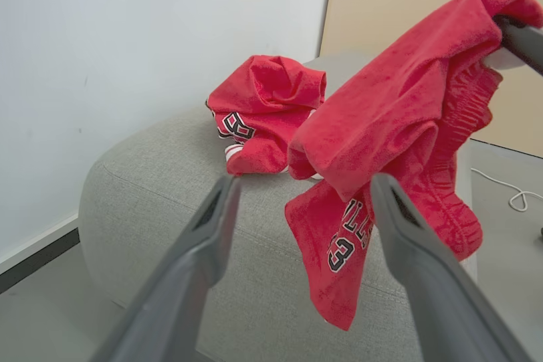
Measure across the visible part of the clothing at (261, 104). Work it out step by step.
True span ≈ 15.9 cm
Edges: (226, 168), (288, 58)
Span in pixels = √((288 - 226)² + (168 - 58)²) = 126 px
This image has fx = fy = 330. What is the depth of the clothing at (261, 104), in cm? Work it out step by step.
Distance from the camera = focal length · true span / span in pixels = 330 · 15.9 / 126 = 41.6 cm
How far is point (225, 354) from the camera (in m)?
0.432
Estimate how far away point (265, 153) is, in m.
0.398
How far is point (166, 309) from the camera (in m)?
0.066
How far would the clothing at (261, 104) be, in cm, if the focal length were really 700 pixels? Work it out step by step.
Distance from the camera = focal length · true span / span in pixels = 700 · 15.9 / 126 = 88.3 cm
